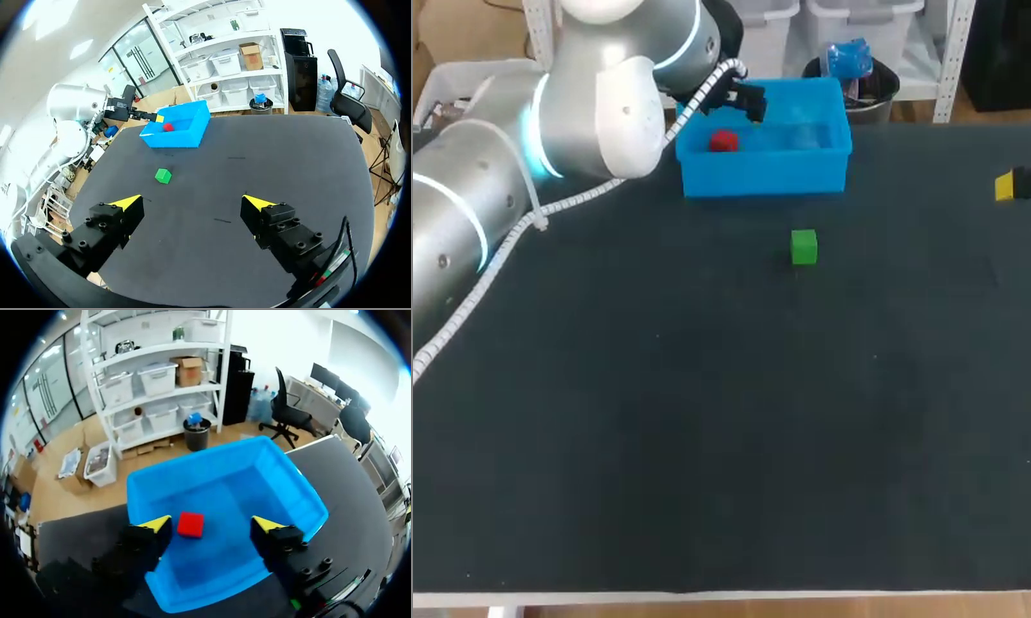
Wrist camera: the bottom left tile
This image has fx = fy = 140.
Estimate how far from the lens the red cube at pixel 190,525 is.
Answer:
Around 15.7 cm.
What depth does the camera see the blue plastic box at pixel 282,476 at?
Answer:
That's 19.8 cm.
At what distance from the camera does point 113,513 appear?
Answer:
I'd say 18.3 cm.
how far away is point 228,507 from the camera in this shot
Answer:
20.8 cm, roughly.
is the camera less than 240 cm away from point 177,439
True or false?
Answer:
true
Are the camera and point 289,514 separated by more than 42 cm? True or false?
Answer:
false
